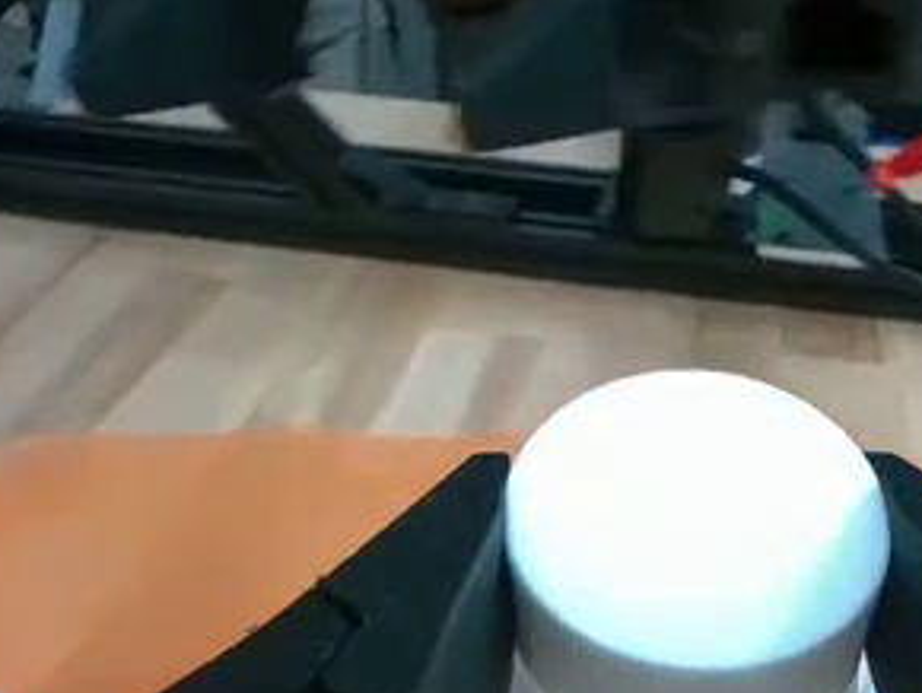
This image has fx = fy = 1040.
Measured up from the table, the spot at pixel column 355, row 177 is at 3.3 centimetres.
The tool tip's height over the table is 13.8 centimetres.
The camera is 21.2 centimetres above the table.
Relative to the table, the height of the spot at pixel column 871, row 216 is 3.3 centimetres.
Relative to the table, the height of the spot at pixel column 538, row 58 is 15.8 centimetres.
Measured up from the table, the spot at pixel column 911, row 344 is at 0.0 centimetres.
